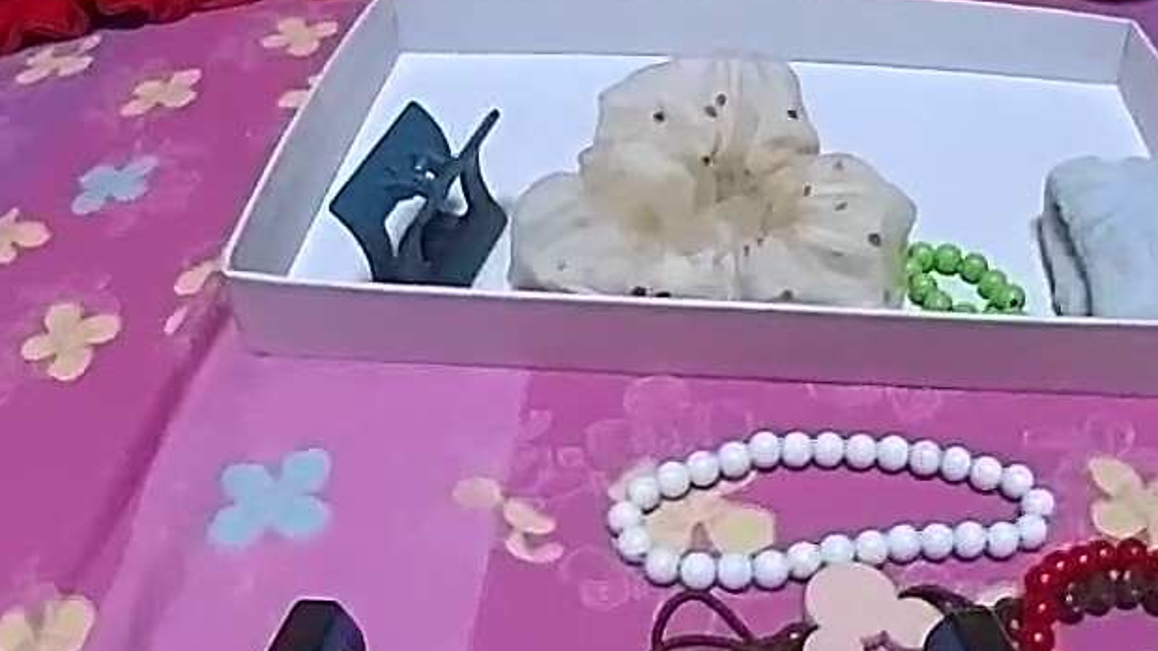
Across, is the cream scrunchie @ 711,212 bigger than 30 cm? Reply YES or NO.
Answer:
NO.
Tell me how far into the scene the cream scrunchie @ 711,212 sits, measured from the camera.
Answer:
I'd say 36.5 cm.
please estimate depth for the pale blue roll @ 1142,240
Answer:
It's roughly 34.2 cm from the lens.
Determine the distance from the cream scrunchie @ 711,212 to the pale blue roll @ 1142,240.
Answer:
roughly 13.9 cm
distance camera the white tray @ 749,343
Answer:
The white tray @ 749,343 sits about 33.7 cm away.
